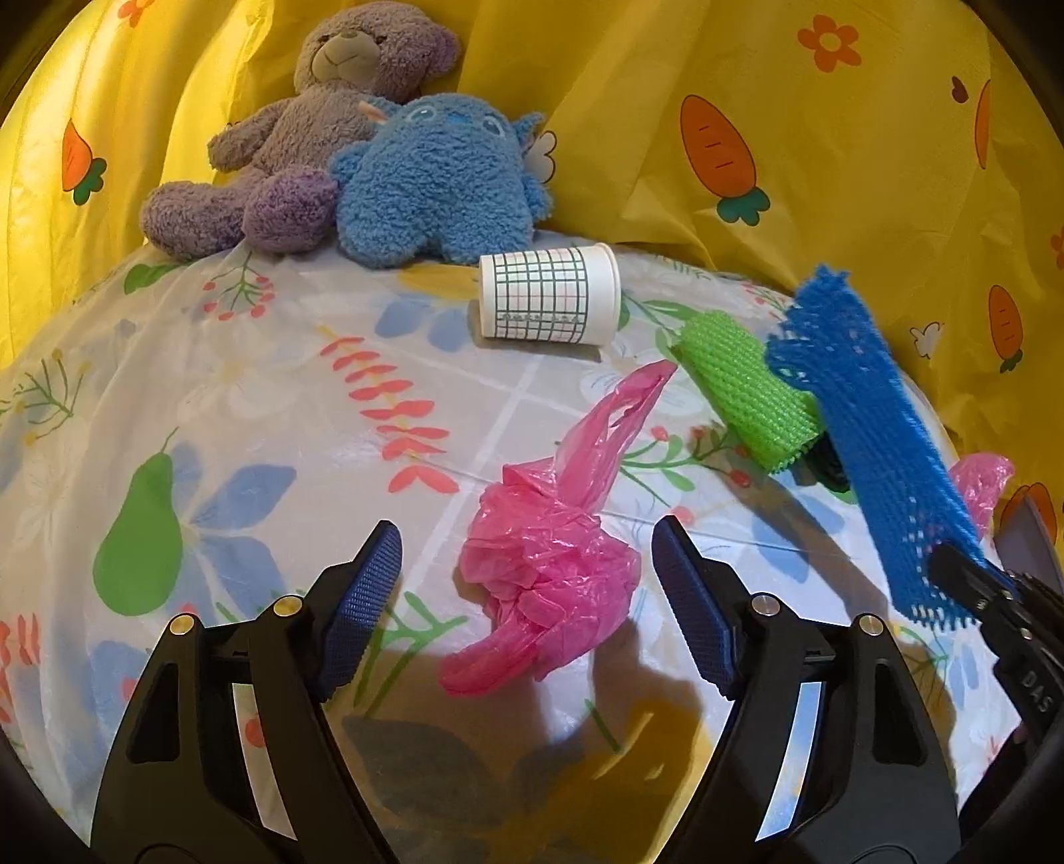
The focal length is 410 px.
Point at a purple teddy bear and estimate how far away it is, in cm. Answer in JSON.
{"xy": [313, 127], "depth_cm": 29.7}
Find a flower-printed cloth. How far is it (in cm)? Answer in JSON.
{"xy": [219, 373], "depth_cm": 17.9}
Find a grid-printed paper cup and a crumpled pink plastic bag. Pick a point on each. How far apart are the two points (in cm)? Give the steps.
Grid-printed paper cup: pixel (548, 292), depth ≈ 21.6 cm
Crumpled pink plastic bag: pixel (550, 565), depth ≈ 10.2 cm
Offset across the image ≈ 11.0 cm
Depth offset = 21.6 - 10.2 = 11.4 cm
Distance = sqrt(offset across the image^2 + depth offset^2) = sqrt(11.0^2 + 11.4^2) = 15.8 cm
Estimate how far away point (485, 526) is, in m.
0.112
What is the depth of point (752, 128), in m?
0.303
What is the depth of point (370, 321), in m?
0.237
